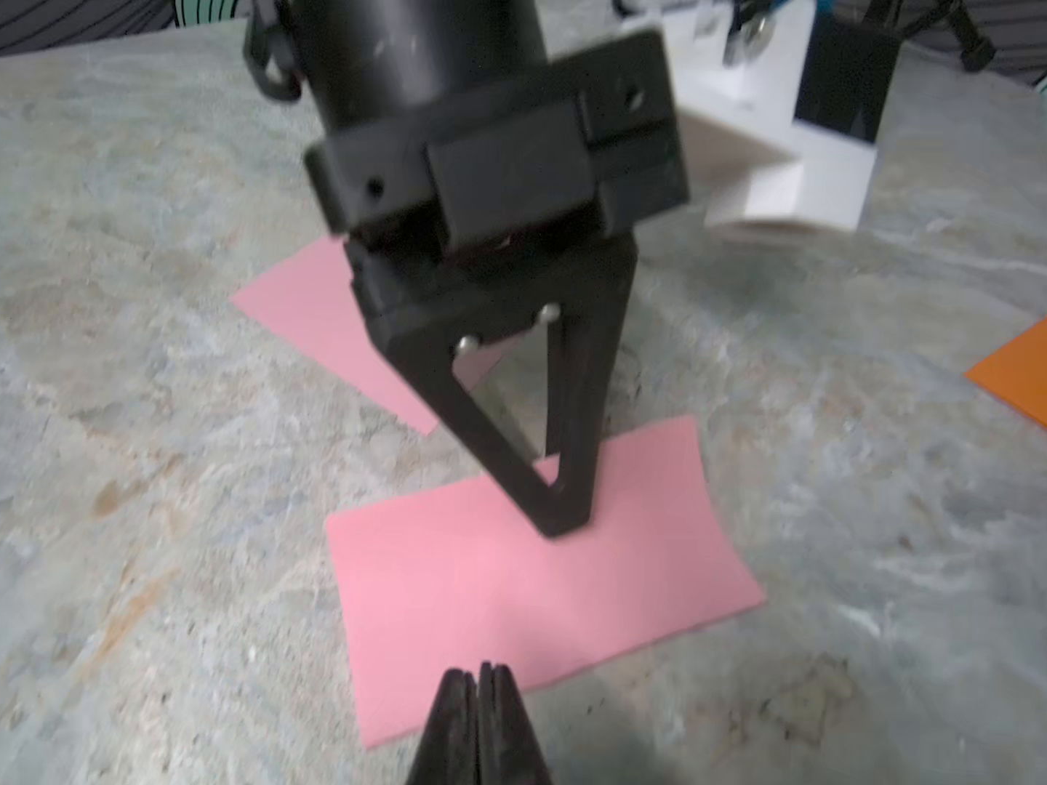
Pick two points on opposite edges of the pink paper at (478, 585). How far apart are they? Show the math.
True size ≈ 12.0 cm
Edges: (346, 632), (709, 503)
Size in pixels = √((709 - 346)² + (632 - 503)²) = 385 px
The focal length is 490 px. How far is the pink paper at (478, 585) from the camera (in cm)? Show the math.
Depth = focal length · true size / size in pixels = 490 · 12.0 / 385 = 15.3 cm
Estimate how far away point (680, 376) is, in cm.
19.4
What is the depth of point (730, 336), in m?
0.21
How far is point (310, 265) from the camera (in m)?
0.24
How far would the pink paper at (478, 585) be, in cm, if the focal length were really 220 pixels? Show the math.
Depth = focal length · true size / size in pixels = 220 · 12.0 / 385 = 6.9 cm
